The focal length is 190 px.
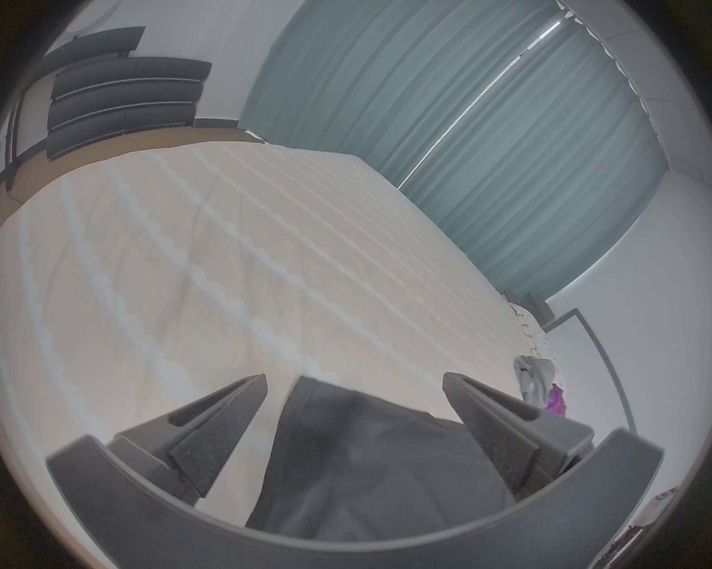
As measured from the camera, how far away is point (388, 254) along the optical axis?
40.8 cm

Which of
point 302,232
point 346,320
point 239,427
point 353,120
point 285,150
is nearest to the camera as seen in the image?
point 239,427

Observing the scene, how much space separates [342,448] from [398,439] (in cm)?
6.3

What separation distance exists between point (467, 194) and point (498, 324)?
96.8 centimetres

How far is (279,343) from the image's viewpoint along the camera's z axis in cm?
16.7

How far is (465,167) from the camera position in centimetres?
107.5

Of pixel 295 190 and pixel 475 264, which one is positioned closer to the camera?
pixel 295 190

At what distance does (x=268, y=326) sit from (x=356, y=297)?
0.131m

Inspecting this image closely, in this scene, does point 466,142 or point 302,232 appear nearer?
point 302,232

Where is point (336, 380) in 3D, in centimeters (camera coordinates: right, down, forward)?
(-1.7, 9.5, 17.9)

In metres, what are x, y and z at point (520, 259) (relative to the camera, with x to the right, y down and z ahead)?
(1.379, -0.210, 1.288)

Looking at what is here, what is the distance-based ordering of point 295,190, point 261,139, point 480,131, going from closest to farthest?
point 295,190, point 480,131, point 261,139

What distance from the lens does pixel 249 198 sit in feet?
0.855

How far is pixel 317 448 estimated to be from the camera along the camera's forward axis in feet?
0.398

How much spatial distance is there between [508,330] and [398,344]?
2.705 ft

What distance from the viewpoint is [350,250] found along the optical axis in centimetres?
33.2

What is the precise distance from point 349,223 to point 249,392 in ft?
1.192

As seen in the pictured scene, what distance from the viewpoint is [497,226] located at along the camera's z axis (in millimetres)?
1212

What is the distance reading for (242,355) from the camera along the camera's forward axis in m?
0.142

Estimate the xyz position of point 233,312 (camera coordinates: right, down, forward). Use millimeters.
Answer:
(-110, 26, 158)

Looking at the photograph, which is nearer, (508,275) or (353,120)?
(353,120)

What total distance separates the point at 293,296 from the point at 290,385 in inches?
3.72

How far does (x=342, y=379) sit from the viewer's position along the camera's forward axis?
0.600 ft
